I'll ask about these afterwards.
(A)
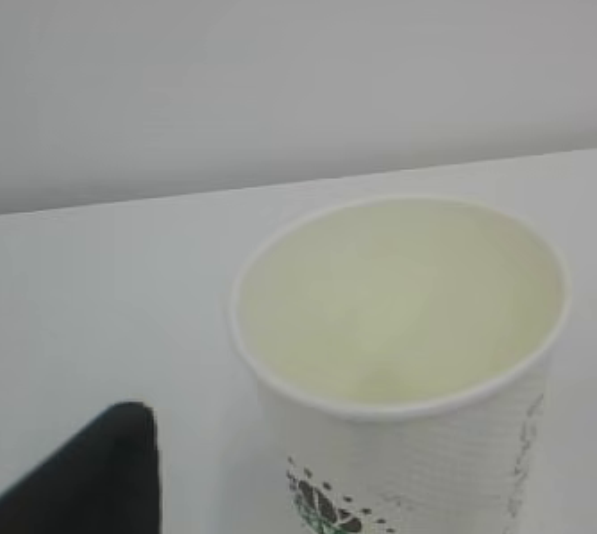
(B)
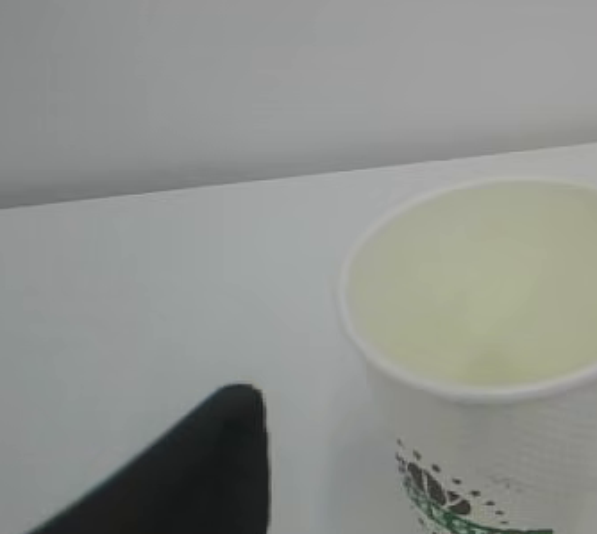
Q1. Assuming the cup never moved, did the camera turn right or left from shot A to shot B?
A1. left

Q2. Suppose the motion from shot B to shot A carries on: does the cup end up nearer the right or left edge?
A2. left

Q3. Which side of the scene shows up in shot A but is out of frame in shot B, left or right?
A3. right

